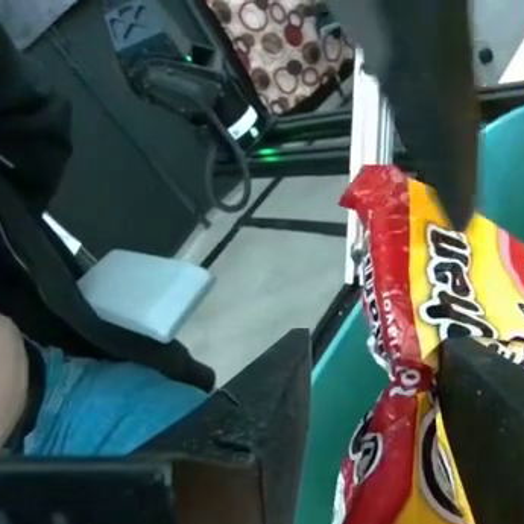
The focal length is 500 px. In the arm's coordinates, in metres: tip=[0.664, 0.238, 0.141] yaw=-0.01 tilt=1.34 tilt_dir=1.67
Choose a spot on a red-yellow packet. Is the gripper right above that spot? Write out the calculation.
Red-yellow packet: pixel (453, 283)
Where the gripper would land: (383, 358)
Gap right in the picture ≈ 0.019 m
Gap up in the picture ≈ 0.008 m
Picture right, in the arm's axes = (cos(yaw), sin(yaw)) = (cos(-0.01), sin(-0.01)) = (1.000, -0.010)
Picture up, in the arm's axes = (-sin(yaw), cos(yaw)) = (0.010, 1.000)
Move = gap right × picture right + gap up × picture up = 0.019 × (1.000, -0.010) + 0.008 × (0.010, 1.000) = (0.019, 0.008) m
Goal = tip + move = (0.664, 0.238) + (0.019, 0.008) = (0.683, 0.246) m
Length of the move = √(0.019² + 0.008²) = 0.021 m
Lined up (within 0.02 m)? 0.021 ≥ 0.02, so no
